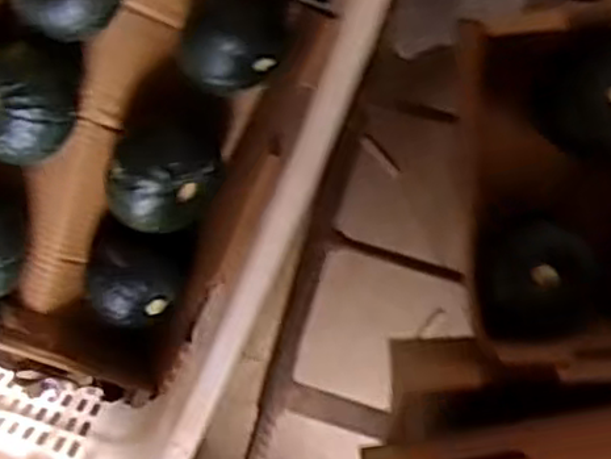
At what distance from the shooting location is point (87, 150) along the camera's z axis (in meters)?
0.696

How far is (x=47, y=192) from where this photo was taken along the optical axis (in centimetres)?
69.9

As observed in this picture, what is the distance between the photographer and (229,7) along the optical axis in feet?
2.184

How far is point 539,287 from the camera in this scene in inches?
27.06

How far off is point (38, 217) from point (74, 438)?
0.622 ft

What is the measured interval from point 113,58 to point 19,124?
0.097 meters

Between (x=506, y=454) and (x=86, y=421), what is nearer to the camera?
(x=506, y=454)

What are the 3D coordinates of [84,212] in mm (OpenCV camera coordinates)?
(-182, -14, 713)

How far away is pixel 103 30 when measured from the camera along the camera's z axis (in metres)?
0.674

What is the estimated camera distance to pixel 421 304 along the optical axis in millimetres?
919

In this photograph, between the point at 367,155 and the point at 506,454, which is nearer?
the point at 506,454

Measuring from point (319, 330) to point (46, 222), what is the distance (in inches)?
12.31

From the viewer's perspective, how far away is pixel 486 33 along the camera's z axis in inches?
24.84

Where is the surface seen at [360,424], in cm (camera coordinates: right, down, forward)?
(4.5, 16.5, 77.4)

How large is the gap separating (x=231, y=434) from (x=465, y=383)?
32.1cm

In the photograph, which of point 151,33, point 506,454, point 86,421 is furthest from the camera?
point 86,421

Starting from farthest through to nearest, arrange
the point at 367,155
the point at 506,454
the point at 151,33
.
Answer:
the point at 367,155, the point at 151,33, the point at 506,454

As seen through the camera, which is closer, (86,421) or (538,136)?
(538,136)

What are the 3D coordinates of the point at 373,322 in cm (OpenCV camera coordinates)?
(6.6, 9.3, 91.0)

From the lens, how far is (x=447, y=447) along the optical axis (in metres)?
0.683

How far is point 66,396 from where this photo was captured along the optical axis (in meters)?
0.792

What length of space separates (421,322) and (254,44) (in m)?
0.369

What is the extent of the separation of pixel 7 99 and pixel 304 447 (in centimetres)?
53.6
